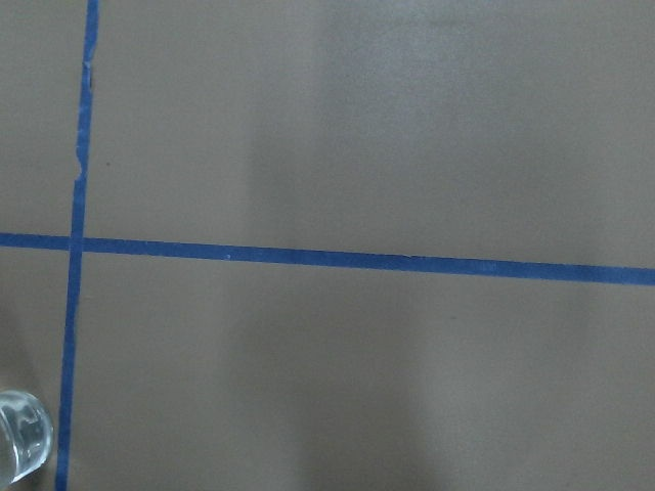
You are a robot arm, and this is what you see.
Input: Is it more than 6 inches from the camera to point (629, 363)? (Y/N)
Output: Y
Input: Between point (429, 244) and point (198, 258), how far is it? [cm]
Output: About 15.4 centimeters
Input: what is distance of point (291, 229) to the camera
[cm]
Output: About 31.2 centimeters
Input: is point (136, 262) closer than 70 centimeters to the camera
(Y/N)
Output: Y
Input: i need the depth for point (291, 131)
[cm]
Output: About 31.3 centimeters
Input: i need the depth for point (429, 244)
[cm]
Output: About 29.9 centimeters
